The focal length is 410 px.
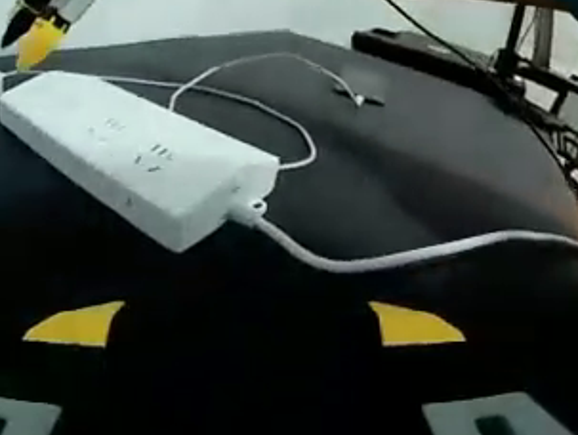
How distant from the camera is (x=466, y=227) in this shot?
296 mm

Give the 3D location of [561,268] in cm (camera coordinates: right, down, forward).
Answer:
(21.8, 5.3, 27.0)

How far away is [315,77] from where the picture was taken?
60.6 centimetres

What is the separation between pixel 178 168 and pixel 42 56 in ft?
0.66

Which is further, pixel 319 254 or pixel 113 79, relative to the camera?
pixel 113 79

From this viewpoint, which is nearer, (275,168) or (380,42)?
(275,168)

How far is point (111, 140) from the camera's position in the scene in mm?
222

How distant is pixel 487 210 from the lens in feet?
1.07

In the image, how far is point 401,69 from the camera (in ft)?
2.79

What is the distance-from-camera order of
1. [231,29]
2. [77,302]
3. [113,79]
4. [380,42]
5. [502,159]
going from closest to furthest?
1. [77,302]
2. [113,79]
3. [502,159]
4. [231,29]
5. [380,42]

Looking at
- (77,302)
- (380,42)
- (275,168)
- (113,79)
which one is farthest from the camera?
(380,42)

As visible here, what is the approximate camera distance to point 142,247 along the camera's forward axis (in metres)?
0.20

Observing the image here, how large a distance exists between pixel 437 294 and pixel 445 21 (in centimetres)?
245.4

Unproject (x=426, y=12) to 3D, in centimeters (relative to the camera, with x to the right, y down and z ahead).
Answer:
(84.8, -115.0, 206.4)

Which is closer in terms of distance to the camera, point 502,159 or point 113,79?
point 113,79

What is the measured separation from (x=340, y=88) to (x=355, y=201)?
1.054 ft

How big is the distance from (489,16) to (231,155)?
8.227ft

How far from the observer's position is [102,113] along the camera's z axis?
0.24 metres

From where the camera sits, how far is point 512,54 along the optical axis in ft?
3.11

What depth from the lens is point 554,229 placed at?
32.2cm

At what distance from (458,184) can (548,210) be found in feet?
0.36

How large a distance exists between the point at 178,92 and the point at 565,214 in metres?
0.44

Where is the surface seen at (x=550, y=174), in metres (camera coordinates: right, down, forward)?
(0.347, -0.036, 0.454)
